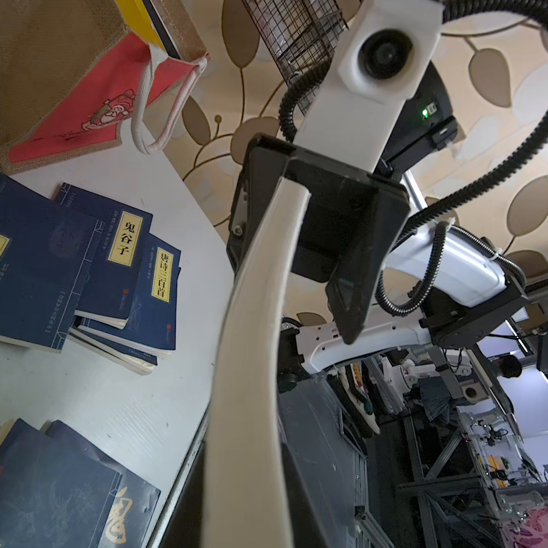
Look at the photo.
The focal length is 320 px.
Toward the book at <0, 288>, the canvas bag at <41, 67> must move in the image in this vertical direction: down.
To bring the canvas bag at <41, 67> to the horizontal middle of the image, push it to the right.
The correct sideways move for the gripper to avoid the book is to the right.
